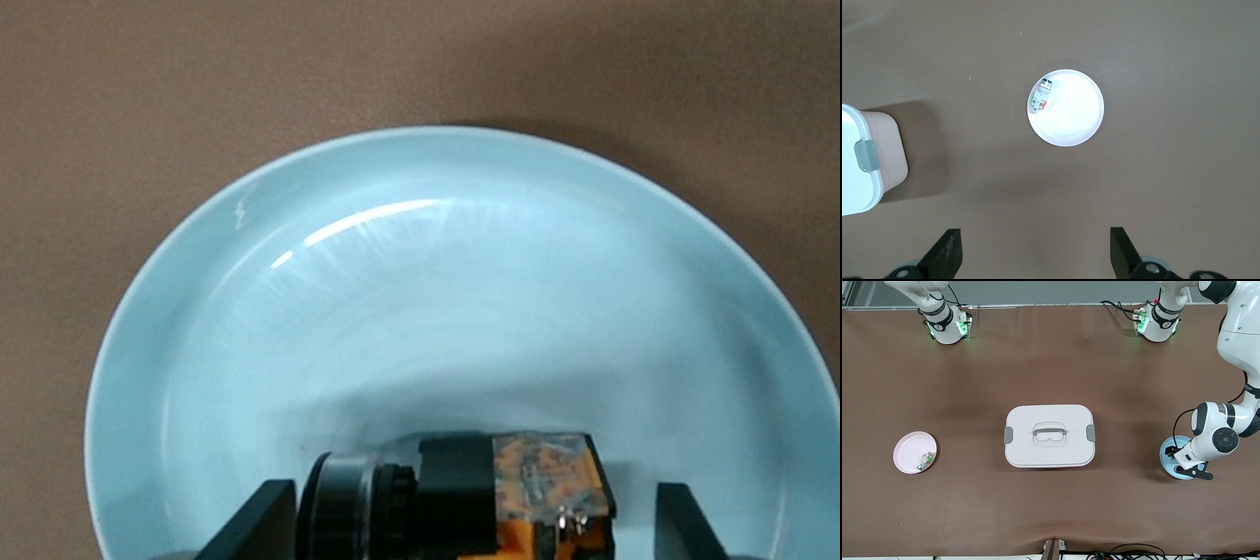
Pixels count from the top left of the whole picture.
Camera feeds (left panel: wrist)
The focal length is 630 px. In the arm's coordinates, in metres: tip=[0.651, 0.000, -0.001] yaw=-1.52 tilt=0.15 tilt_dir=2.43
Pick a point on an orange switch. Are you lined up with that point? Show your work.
Orange switch: pixel (505, 531)
Where the gripper would land: (476, 518)
Offset right in the image ≈ 0.012 m
Offset up in the image ≈ 0.018 m (measured in the arm's xy plane; from this camera angle, the point appears below the landing spot)
Image right, in the arm's axes = (cos(yaw), sin(yaw)) = (cos(-1.52), sin(-1.52)) = (0.051, -0.999)
Image up, in the arm's axes = (-sin(yaw), cos(yaw)) = (0.999, 0.051)
Move = offset right · image right + offset up · image up = 0.012 · (0.051, -0.999) + 0.018 · (0.999, 0.051) = (0.019, -0.011) m
New position = tip + move = (0.651, 0.000) + (0.019, -0.011) = (0.670, -0.011) m
Length of the move = √(0.019² + (-0.011)²) = 0.022 m
Lined up (within 0.02 m)? 0.022 ≥ 0.02, so no
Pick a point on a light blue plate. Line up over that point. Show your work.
Light blue plate: pixel (480, 293)
Where the gripper would land: (476, 518)
Offset right in the image ≈ 0.003 m
Offset up in the image ≈ 0.062 m
Image right, in the arm's axes = (cos(yaw), sin(yaw)) = (cos(-1.52), sin(-1.52)) = (0.051, -0.999)
Image up, in the arm's axes = (-sin(yaw), cos(yaw)) = (0.999, 0.051)
Move = offset right · image right + offset up · image up = 0.003 · (0.051, -0.999) + 0.062 · (0.999, 0.051) = (0.062, 0.000) m
New position = tip + move = (0.651, 0.000) + (0.062, 0.000) = (0.713, 0.000) m
Length of the move = √(0.062² + 0.000²) = 0.062 m
Lined up to begin with (within 0.02 m)? 0.062 ≥ 0.02, so no
